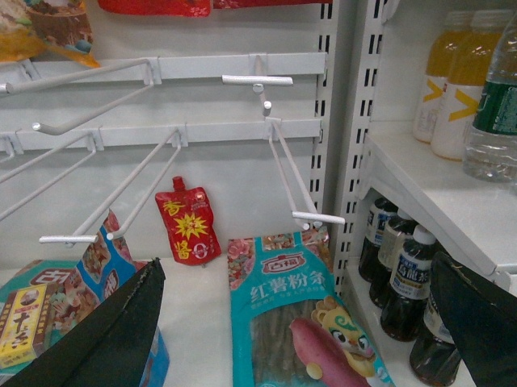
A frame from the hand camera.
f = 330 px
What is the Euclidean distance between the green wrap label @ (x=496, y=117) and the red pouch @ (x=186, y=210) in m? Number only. 0.48
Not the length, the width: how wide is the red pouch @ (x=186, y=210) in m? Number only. 0.09
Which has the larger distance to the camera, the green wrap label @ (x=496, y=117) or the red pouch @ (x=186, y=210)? red pouch
